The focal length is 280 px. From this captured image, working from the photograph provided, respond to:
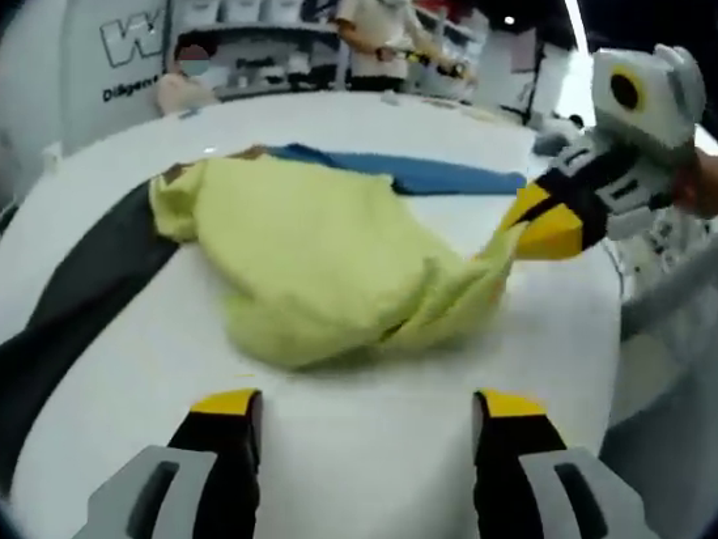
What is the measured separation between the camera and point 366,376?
5.54 inches

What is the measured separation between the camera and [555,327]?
17.8 centimetres

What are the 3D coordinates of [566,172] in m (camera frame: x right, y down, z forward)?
(0.149, -0.071, 0.149)

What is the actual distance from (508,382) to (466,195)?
0.261 metres

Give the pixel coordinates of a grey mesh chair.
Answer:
(687, 338)

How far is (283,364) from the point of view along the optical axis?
14.0cm

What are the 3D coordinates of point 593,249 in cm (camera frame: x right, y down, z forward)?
(33.5, -3.0, 29.1)

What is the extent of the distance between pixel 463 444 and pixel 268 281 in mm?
138

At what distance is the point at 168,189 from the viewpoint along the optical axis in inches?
8.34

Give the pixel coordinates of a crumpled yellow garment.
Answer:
[334,253]

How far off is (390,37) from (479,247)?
4.897 ft

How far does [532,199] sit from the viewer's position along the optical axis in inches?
6.37

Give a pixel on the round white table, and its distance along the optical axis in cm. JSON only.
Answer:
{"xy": [373, 482], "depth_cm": 9.8}

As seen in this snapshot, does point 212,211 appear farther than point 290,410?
Yes

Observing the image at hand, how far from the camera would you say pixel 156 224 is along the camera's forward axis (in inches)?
8.29

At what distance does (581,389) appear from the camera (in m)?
0.136

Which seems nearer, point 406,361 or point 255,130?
point 406,361

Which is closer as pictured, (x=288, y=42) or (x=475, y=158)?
(x=475, y=158)

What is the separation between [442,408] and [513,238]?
0.109 meters

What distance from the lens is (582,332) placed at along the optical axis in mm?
175
